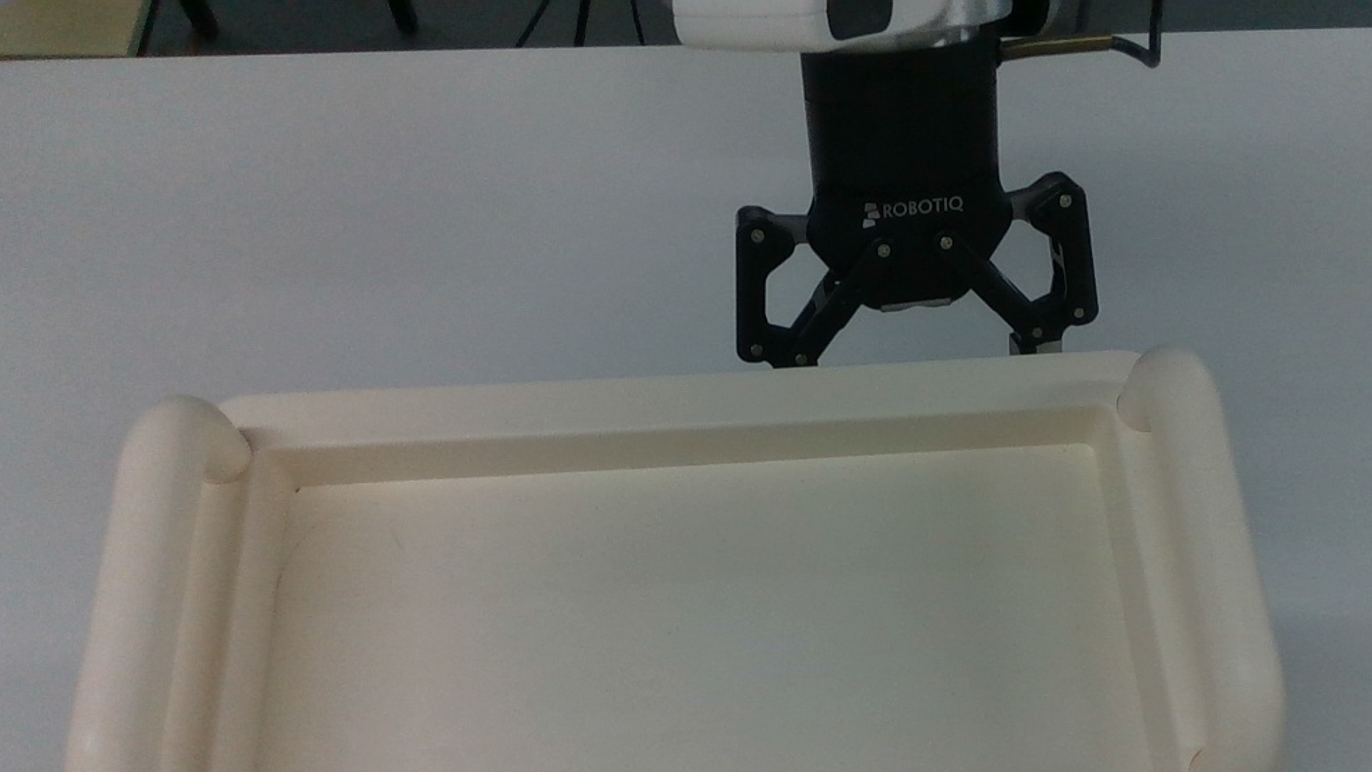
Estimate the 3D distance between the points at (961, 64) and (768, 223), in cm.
9.7
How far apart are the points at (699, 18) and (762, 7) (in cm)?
3.1
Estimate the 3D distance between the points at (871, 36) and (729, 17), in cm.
6.1
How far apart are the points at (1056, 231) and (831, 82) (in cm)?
11.0
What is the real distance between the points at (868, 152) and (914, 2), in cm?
5.7
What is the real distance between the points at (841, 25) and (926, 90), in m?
0.055
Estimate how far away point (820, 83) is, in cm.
45.6
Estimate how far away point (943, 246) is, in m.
0.488
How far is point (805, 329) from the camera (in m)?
0.505
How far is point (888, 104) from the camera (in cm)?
44.6
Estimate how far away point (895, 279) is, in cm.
50.1
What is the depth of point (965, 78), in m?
0.448
